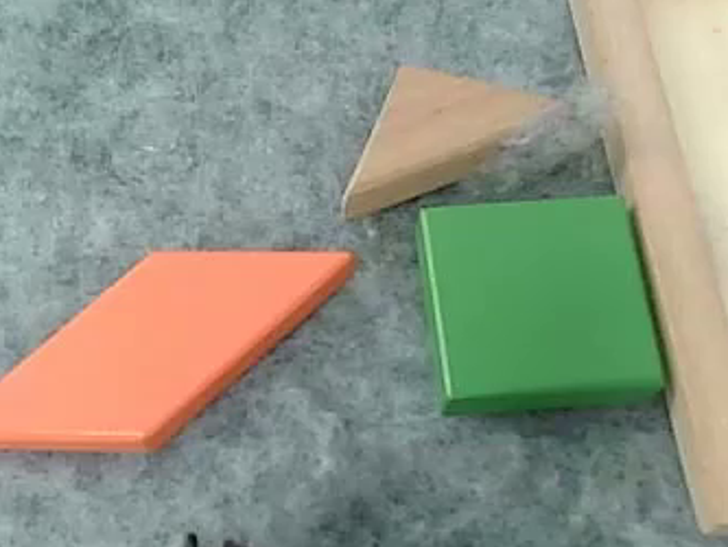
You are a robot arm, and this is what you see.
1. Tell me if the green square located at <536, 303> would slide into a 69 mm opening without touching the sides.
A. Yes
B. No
A.
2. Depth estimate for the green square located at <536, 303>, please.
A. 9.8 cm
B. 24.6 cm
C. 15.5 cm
C.
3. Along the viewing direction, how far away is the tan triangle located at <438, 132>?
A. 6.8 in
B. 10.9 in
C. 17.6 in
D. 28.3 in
A.
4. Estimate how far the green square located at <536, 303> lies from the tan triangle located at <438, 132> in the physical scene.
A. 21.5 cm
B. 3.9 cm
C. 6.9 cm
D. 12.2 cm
B.
